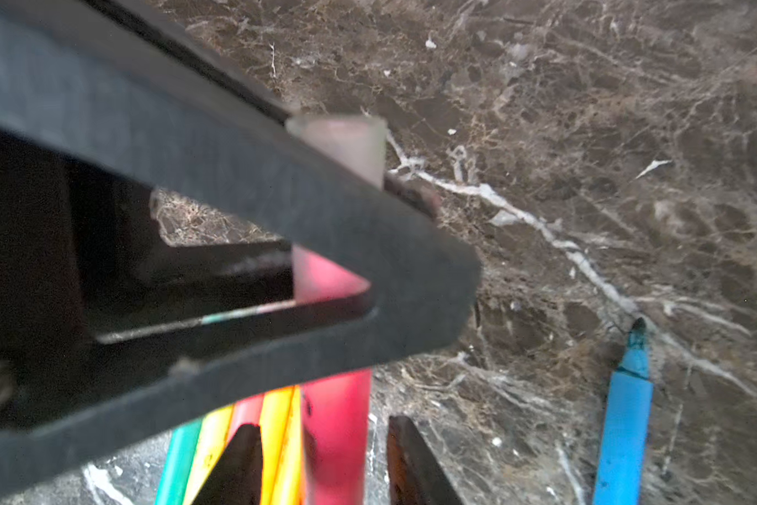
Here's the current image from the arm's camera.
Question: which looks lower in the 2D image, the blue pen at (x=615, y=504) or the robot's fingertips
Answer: The blue pen at (x=615, y=504).

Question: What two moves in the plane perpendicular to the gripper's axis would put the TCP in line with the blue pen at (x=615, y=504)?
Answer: Right by 0.123 meters and down by 0.080 meters.

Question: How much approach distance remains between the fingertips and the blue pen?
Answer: 0.030 meters.

